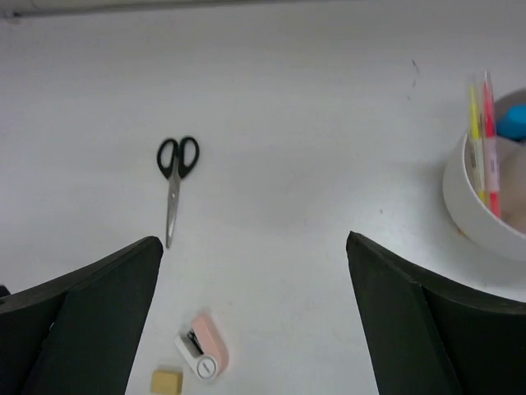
**Compared with the jaws, is the tan eraser on the left or the right? Tell me briefly.**
The tan eraser? left.

